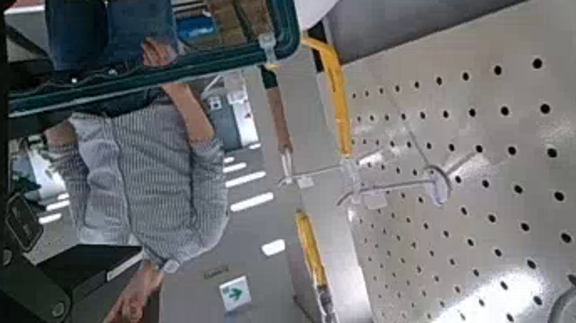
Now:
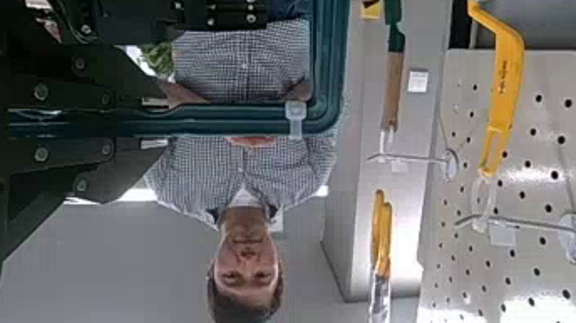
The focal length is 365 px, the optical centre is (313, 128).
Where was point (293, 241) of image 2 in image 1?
[265, 307]
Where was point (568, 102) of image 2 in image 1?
[398, 88]
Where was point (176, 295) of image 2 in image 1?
out of view
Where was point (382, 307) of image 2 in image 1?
[332, 315]
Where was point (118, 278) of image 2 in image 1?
out of view
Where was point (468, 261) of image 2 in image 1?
[387, 244]
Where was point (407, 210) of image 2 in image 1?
hidden
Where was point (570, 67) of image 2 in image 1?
[390, 62]
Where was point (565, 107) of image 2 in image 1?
[397, 92]
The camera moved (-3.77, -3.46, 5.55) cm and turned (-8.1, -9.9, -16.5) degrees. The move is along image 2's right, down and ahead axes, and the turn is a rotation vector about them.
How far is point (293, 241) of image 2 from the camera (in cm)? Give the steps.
In image 1: (265, 307)
Lens distortion: small
Corrected for the turn = (265, 307) rotated by (8.1, 9.9, 16.5) degrees = (290, 234)
Disparity in y = 234 - 241 = -7 px, too small to triangulate
Depth: about 302.9 cm
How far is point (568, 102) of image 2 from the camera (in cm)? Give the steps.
In image 1: (398, 88)
Lens distortion: small
Corrected for the turn = (398, 88) rotated by (8.1, 9.9, 16.5) degrees = (486, 69)
Disparity in x = 486 - 568 = -82 px
Pixels from centre = 486 - 313 = 173 px
Depth = (focal length * move right - pixels from centre * move ahead) / disparity = (365 * (-3.77) - 173 * 5.55) / (-82) = (-1376.05 - 960.15) / (-82) = -2336.2 / (-82) = 28.5 cm
